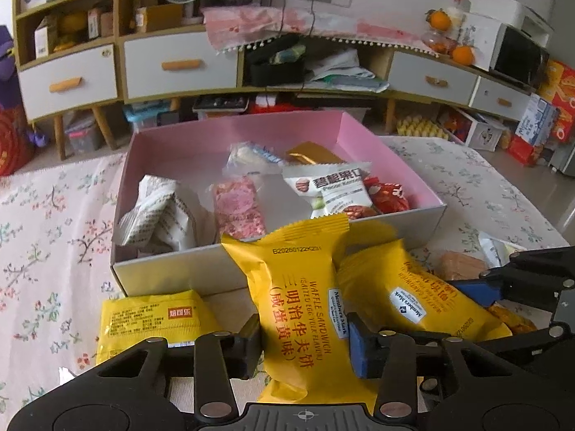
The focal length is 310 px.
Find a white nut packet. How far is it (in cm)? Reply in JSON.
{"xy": [167, 219], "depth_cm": 18.6}
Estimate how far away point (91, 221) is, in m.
0.235
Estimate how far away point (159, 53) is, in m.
0.702
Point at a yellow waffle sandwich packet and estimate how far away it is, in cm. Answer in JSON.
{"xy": [289, 269], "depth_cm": 14.4}
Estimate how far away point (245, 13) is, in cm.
73.9
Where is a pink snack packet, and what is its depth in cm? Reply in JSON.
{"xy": [239, 217], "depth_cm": 21.8}
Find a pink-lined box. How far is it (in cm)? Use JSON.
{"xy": [188, 152], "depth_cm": 31.1}
